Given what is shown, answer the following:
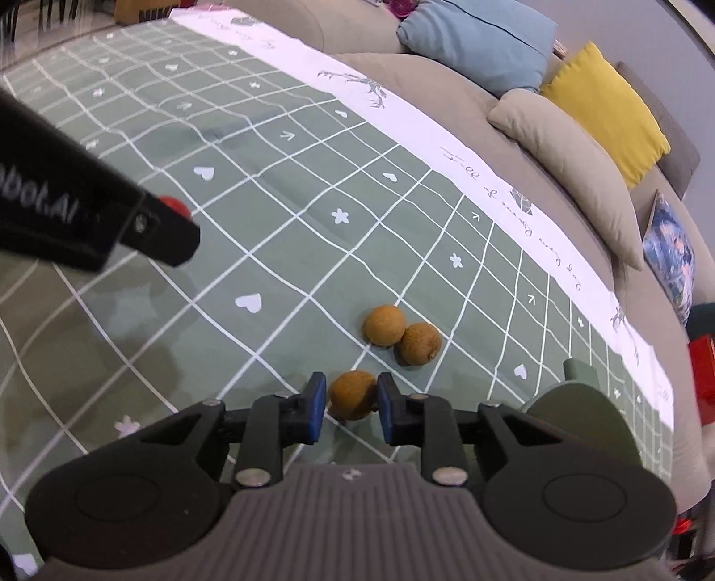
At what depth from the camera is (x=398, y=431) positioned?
0.10m

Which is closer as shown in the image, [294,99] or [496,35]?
[294,99]

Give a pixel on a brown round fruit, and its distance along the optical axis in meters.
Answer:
(353, 394), 0.140 meters

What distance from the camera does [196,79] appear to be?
271 mm

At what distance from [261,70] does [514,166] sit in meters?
0.42

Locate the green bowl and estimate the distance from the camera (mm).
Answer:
(577, 402), 153 mm

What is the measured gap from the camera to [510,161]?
0.49 metres

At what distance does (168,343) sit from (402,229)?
0.19 meters

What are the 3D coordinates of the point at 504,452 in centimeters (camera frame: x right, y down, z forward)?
(3.3, 3.3, 6.2)

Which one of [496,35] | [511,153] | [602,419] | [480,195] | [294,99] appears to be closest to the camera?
[602,419]

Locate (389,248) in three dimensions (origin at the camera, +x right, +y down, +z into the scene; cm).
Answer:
(2.7, -4.0, 25.0)

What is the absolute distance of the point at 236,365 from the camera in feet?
0.53

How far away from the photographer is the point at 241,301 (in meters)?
0.18

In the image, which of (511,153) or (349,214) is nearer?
(349,214)

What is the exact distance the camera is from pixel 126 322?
0.14 metres

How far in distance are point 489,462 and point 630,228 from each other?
0.71 meters

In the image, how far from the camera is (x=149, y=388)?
13.6 centimetres

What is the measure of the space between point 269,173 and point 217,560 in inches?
9.82

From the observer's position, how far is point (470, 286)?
270 millimetres
